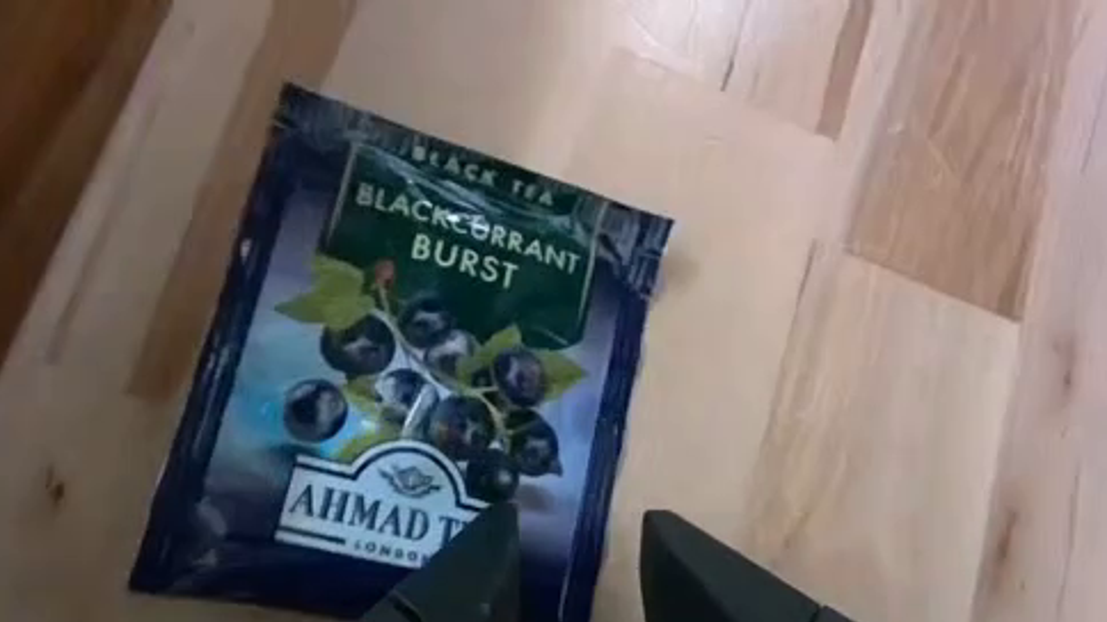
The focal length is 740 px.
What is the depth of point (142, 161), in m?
0.12
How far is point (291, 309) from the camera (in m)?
0.11
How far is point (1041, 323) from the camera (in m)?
0.14
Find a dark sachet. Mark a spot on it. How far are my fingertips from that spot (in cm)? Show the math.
Where the fingertips would meet: pixel (596, 547), depth ≈ 11.0 cm
Dark sachet: pixel (412, 389), depth ≈ 11.2 cm
Ahead = object depth - fingertip depth = 11.2 - 11.0 = 0.2 cm
Right of the fingertips ≈ -2.7 cm
Down from the fingertips ≈ -2.3 cm
Straight-line distance = √(ahead² + right² + down²) = √(0.2² + (-2.7)² + (-2.3)²) = 3.6 cm
